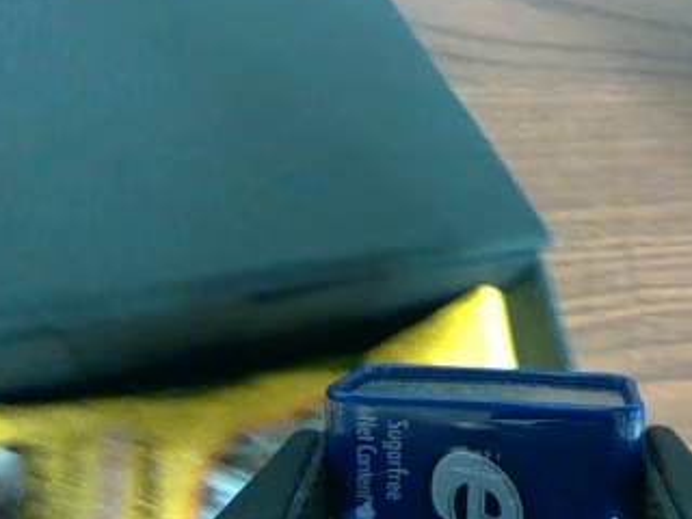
Which of the spot at (171, 318) and the spot at (494, 193) is at the front, depth-wise? The spot at (171, 318)
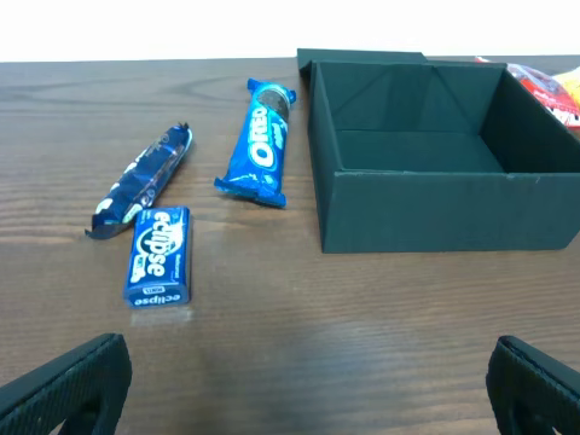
Which of the spot at (498, 73) and the spot at (172, 366) is at the front, depth-wise? The spot at (172, 366)
